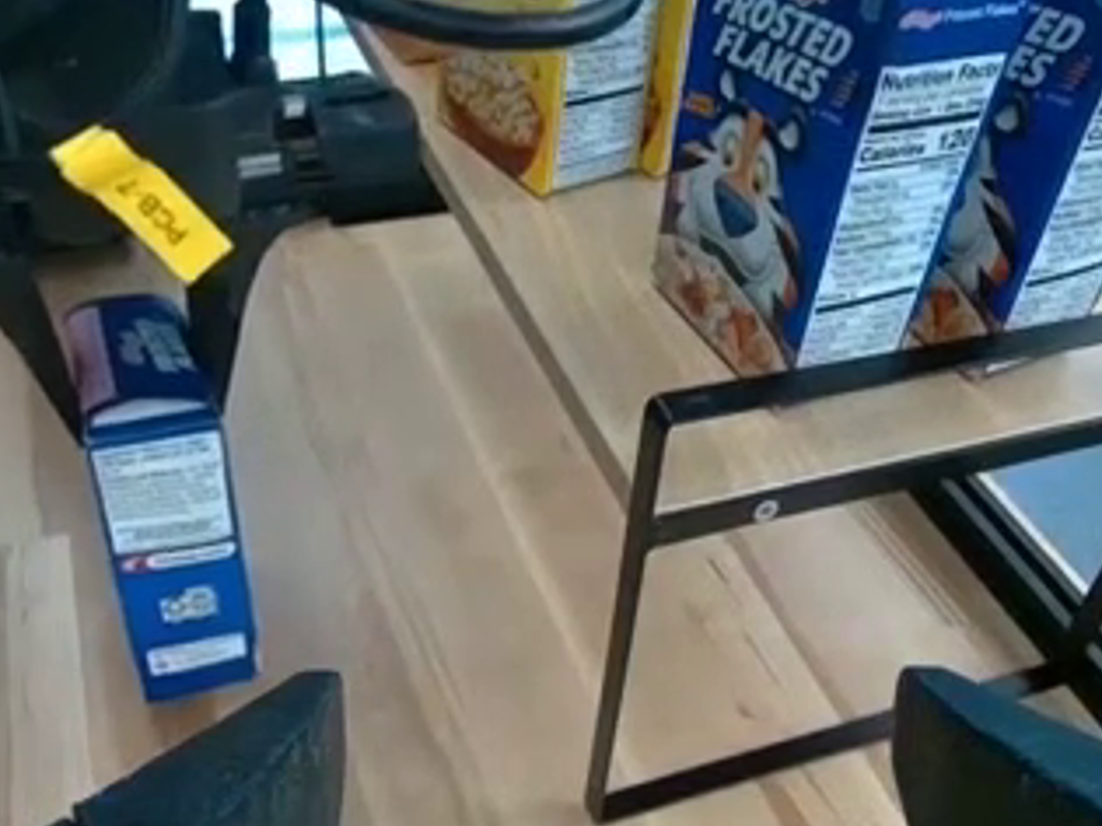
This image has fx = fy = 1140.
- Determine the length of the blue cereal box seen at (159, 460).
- Somewhere around 5.4 inches.
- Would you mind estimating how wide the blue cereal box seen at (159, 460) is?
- It measures about 1.5 inches.
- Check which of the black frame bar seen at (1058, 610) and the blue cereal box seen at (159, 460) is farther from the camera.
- The black frame bar is farther.
